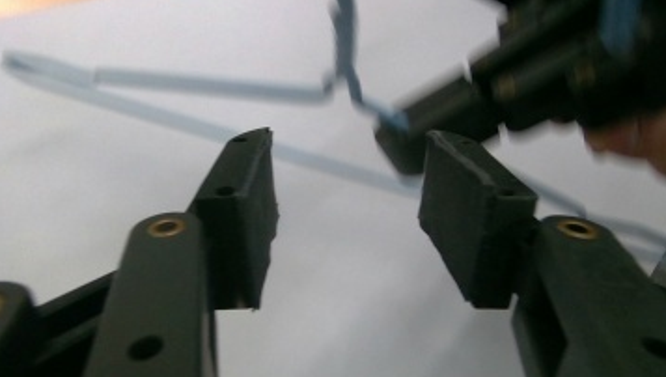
Q: What depth would a depth sensor at the camera report for the point at column 620, row 305?
[A] 4.0 inches
[B] 2.4 inches
[C] 1.4 inches
[D] 6.6 inches
A: [B]
Q: The point at column 594, row 307 or the point at column 484, row 357: which one is nearer the camera?
[A] the point at column 484, row 357
[B] the point at column 594, row 307
A: [B]
Q: Depth to the point at column 88, row 90, please.
[A] 7.6 inches
[B] 11.8 inches
A: [B]
Q: which one closer to camera, the point at column 306, row 323 or the point at column 484, row 27?
[A] the point at column 306, row 323
[B] the point at column 484, row 27
A: [A]
